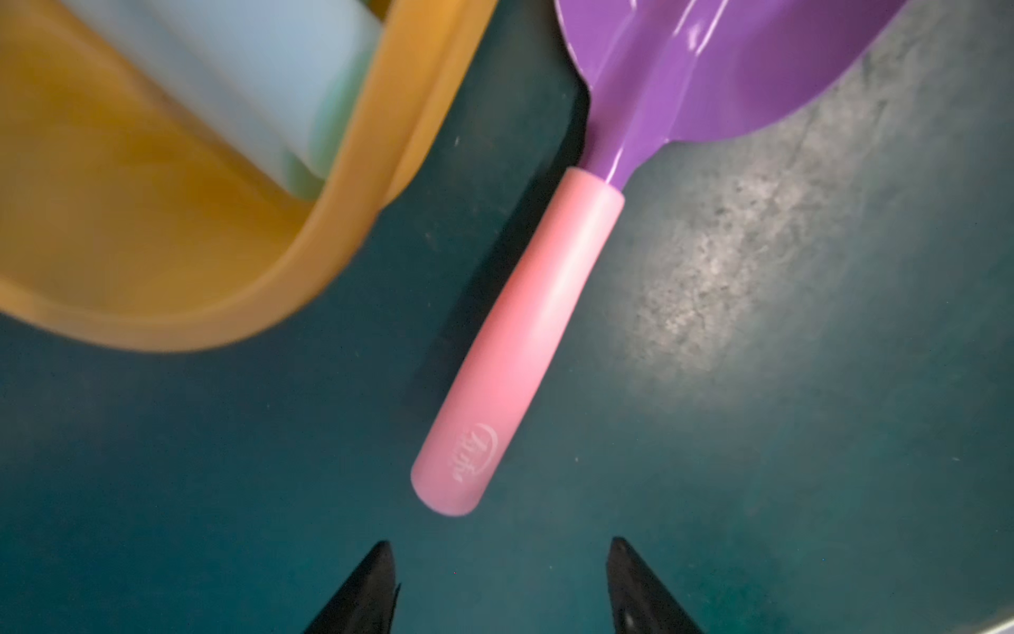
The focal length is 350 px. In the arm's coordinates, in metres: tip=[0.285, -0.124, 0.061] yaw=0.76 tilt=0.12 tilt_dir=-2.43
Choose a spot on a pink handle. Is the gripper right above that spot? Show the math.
Pink handle: pixel (501, 373)
Where the gripper would land: (516, 415)
Gap right in the image ~ -0.002 m
Gap up in the image ~ 0.037 m
Image right, in the arm's axes = (cos(yaw), sin(yaw)) = (cos(0.76), sin(0.76)) = (0.725, 0.689)
Image up, in the arm's axes = (-sin(yaw), cos(yaw)) = (-0.689, 0.725)
Move = gap right * image right + gap up * image up = -0.002 * (0.725, 0.689) + 0.037 * (-0.689, 0.725) = (-0.027, 0.025) m
Target = tip + move = (0.285, -0.124) + (-0.027, 0.025) = (0.258, -0.099) m
Distance to move = sqrt((-0.027)**2 + 0.025**2) = 0.037 m
Lined up (within 0.02 m)? 0.037 >= 0.02, so no
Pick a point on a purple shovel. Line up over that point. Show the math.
Purple shovel: pixel (692, 69)
Where the gripper would land: (516, 415)
Gap right in the image ~ 0.039 m
Gap up in the image ~ 0.102 m
Image right, in the arm's axes = (cos(yaw), sin(yaw)) = (cos(0.76), sin(0.76)) = (0.725, 0.689)
Image up, in the arm's axes = (-sin(yaw), cos(yaw)) = (-0.689, 0.725)
Move = gap right * image right + gap up * image up = 0.039 * (0.725, 0.689) + 0.102 * (-0.689, 0.725) = (-0.042, 0.101) m
Target = tip + move = (0.285, -0.124) + (-0.042, 0.101) = (0.243, -0.023) m
Distance to move = sqrt((-0.042)**2 + 0.101**2) = 0.109 m
Lined up to begin with (within 0.02 m)? 0.109 >= 0.02, so no
